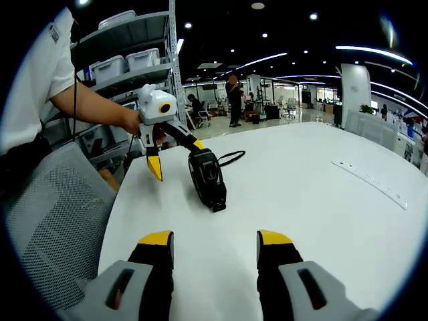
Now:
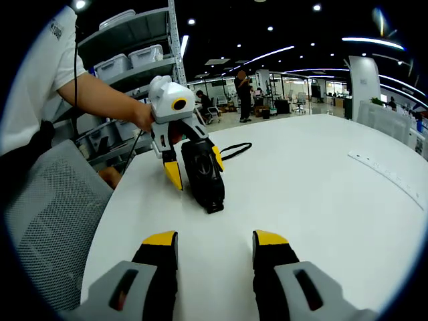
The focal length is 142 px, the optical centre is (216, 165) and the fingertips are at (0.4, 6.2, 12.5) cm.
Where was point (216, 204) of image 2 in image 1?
[220, 203]
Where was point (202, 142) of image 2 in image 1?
[208, 153]
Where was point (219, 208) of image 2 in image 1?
[222, 207]
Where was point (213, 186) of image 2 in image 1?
[217, 189]
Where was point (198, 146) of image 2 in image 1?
[205, 156]
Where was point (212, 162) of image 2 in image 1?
[217, 169]
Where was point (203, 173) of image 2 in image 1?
[210, 179]
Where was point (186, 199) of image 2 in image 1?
[192, 200]
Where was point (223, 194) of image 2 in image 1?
[225, 196]
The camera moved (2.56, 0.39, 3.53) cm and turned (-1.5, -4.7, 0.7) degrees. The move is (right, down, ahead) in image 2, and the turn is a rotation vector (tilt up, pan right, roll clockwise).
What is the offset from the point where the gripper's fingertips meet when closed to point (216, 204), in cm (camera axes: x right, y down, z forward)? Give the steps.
Same point in image 1: (220, 203)
Lens distortion: small
With the camera's turn undone = (220, 203) rotated by (1.5, 4.7, -0.7) degrees = (232, 199)
Disparity in x = 232 − 216 = 16 px
Pixels from centre = 232 − 216 = 16 px
Depth = (focal length × move right − pixels from centre × move ahead) / disparity = (142 × 2.56 − 16 × 3.53) / 16 = (363.52 − 56.48) / 16 = 307.04 / 16 = 19.2 cm
Right of the camera ≈ 0.1 cm
Down from the camera ≈ 5.4 cm
Offset = (right, down, depth) − fingertips = (0.1, 5.4, 19.2) − (0.4, 6.2, 12.5) = (-0.3, -0.8, 6.7) cm
Is that point where the fingertips would close? no
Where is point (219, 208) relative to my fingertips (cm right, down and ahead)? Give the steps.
Same point in image 1: (222, 207)
Lens distortion: too large to triangulate
Estimated depth ≈ 18.4 cm
Right of the camera ≈ 0.4 cm
Down from the camera ≈ 5.8 cm
Offset = (right, down, depth) − fingertips = (0.4, 5.8, 18.4) − (0.4, 6.2, 12.5) = (0.0, -0.4, 5.9) cm
Is that point where the fingertips would close? no
